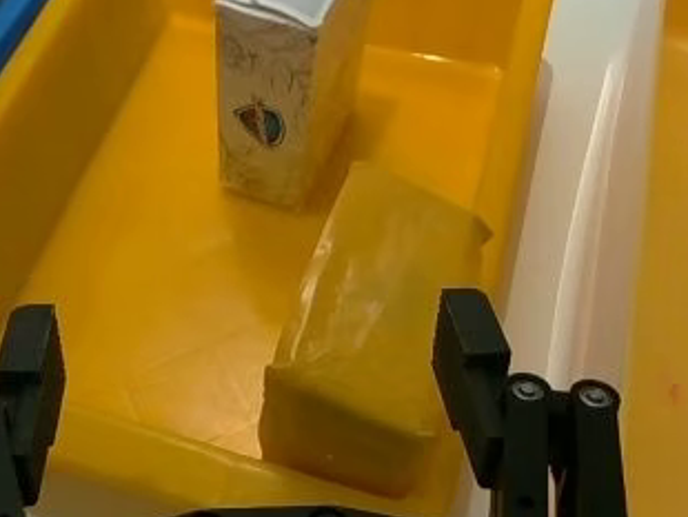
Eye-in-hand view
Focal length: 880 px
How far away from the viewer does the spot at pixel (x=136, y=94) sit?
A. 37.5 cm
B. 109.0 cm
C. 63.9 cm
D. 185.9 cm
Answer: A.
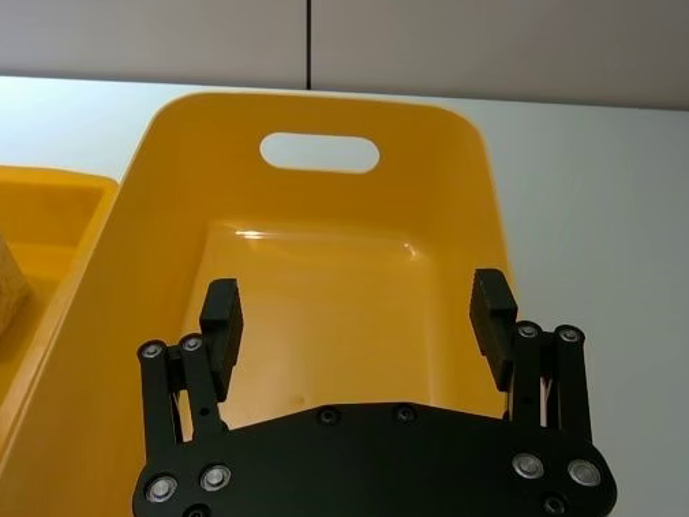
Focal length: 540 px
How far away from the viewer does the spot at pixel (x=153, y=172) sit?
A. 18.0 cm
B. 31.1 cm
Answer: B.
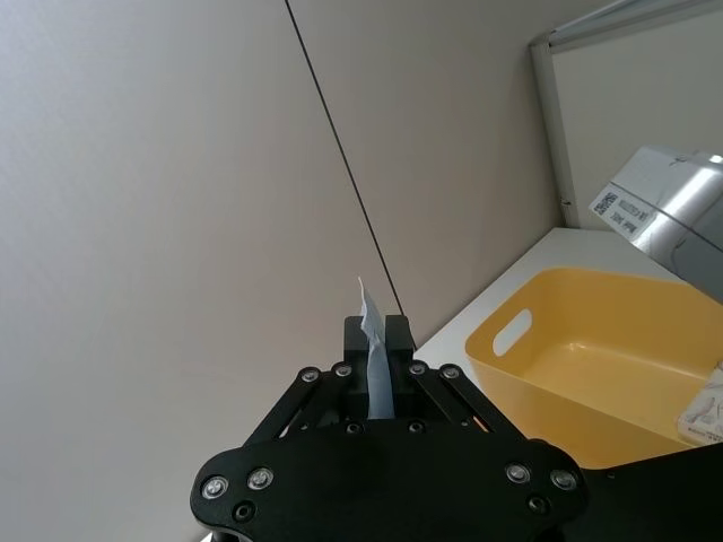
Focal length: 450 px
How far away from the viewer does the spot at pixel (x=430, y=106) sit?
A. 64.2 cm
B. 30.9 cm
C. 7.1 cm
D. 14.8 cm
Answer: A.
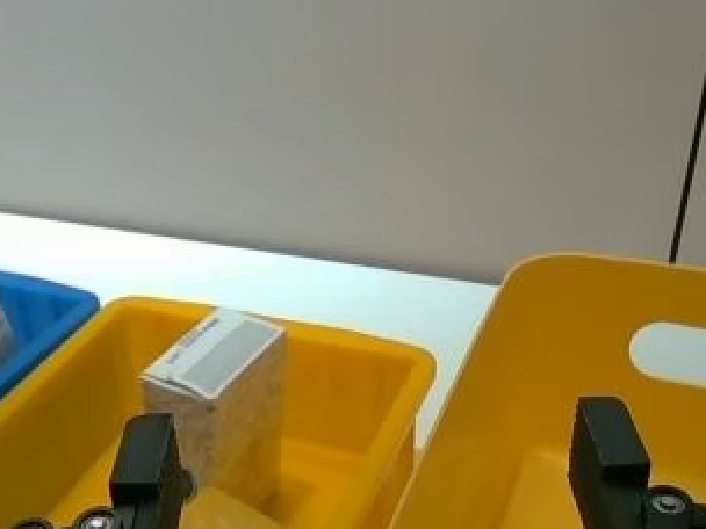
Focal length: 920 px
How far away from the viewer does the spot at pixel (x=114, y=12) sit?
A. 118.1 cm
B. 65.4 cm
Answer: B.
